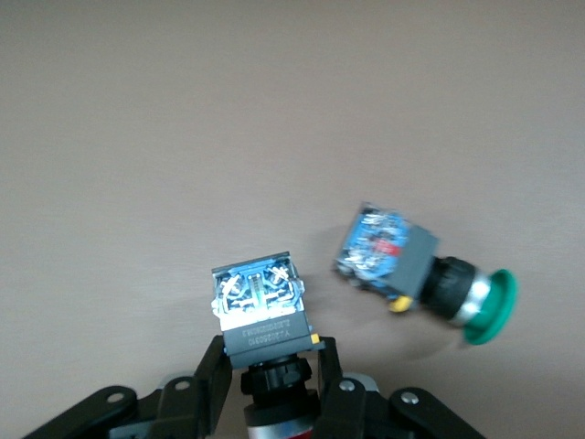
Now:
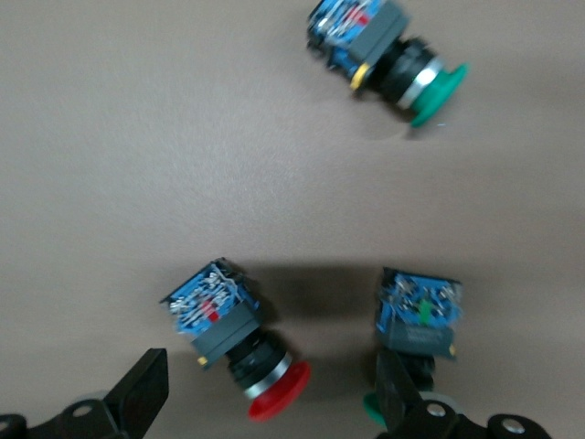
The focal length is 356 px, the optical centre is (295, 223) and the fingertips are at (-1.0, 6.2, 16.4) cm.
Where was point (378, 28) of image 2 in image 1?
[412, 257]
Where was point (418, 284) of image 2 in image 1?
out of view
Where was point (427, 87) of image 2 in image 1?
[485, 300]
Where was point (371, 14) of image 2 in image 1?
[401, 243]
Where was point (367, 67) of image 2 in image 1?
[411, 298]
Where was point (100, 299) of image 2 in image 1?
out of view
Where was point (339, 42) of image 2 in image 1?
[373, 276]
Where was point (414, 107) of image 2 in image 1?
[475, 322]
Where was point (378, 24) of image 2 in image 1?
[411, 253]
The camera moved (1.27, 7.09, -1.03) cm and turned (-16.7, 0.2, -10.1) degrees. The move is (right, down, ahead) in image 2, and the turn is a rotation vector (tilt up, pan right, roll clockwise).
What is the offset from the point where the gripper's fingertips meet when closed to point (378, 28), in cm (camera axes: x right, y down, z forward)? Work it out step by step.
Match in image 1: (412, 257)
Lens distortion: small
With the camera's turn undone = (412, 257) rotated by (16.7, -0.2, 10.1) degrees = (413, 173)
Disparity in y = 173 - 28 = 145 px
Pixels from centre = 173 - 223 = -50 px
Depth = (focal length · move down - pixels from centre · move ahead) / disparity = (356 · 7.09 - (-50) · (-1.03)) / 145 = (2524.04 - 51.5) / 145 = 2472.54 / 145 = 17.1 cm
Right of the camera = (x - centre x) · depth / focal length = (378 - 295) · 17.1 / 356 = 4.0 cm
Down from the camera = (y - centre y) · depth / focal length = (28 - 223) · 17.1 / 356 = -9.4 cm
From the fingertips = (right, down, depth) - fingertips = (4.0, -9.4, 17.1) - (-1.0, 6.2, 16.4) = (5.0, -15.6, 0.7) cm
Between the fingers? no
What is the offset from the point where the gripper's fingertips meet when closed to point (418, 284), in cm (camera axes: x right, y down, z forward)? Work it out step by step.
Match in image 1: out of view, so can't triangulate
Depth ≈ 18.3 cm
Right of the camera = (x - centre x) · depth / focal length = (418 - 295) · 18.3 / 356 = 6.3 cm
Down from the camera = (y - centre y) · depth / focal length = (284 - 223) · 18.3 / 356 = 3.1 cm
From the fingertips = (right, down, depth) - fingertips = (6.3, 3.1, 18.3) - (-1.0, 6.2, 16.4) = (7.3, -3.1, 1.9) cm
Between the fingers? no
